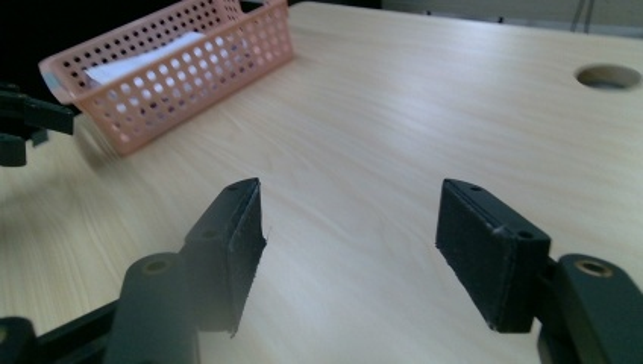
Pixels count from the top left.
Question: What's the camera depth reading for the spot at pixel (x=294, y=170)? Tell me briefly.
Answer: About 30.5 cm from the camera.

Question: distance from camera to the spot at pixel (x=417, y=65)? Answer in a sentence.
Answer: Its depth is about 39.6 cm.

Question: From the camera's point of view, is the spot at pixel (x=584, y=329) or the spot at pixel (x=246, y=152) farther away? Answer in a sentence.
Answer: My answer is the spot at pixel (x=246, y=152).

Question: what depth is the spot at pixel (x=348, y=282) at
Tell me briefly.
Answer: Depth: 21.5 cm.

